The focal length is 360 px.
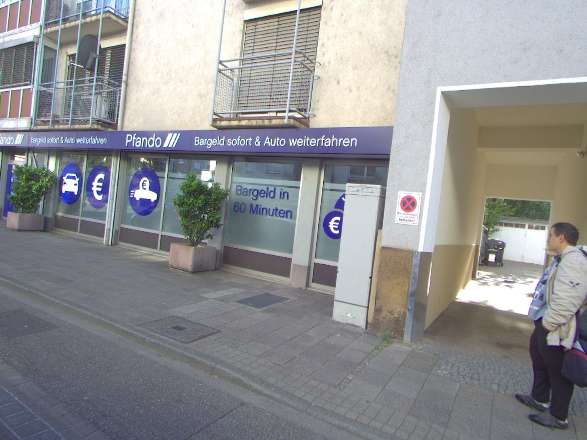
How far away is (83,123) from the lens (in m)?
10.1

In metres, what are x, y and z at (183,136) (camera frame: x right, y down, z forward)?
(-2.37, -1.74, 8.08)

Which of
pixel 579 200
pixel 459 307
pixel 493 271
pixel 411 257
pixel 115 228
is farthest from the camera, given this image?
pixel 493 271

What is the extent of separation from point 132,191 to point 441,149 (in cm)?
803

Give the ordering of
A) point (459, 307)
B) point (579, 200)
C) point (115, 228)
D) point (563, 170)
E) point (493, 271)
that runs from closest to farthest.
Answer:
point (459, 307)
point (579, 200)
point (115, 228)
point (563, 170)
point (493, 271)

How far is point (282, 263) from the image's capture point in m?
7.21

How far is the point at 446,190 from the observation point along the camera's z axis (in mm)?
5347

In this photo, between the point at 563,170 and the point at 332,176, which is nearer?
the point at 332,176

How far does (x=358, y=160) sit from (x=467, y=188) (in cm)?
334

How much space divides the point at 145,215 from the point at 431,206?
745 centimetres

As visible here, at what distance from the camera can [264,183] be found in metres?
7.66

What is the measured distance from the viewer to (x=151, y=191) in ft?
30.8

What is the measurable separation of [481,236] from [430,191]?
10.5m

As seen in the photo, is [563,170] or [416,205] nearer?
[416,205]

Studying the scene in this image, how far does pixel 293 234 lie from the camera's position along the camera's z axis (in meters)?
7.23

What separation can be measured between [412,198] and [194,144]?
512cm

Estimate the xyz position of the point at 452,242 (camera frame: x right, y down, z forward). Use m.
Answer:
(2.97, 0.40, 6.60)

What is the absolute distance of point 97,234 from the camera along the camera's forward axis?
1046cm

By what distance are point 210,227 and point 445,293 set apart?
4.82 meters

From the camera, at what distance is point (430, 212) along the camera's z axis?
447 cm

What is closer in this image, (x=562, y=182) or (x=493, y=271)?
(x=562, y=182)

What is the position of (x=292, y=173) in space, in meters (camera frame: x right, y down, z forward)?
(-0.01, -1.28, 10.44)

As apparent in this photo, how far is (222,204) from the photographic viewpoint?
7464 mm
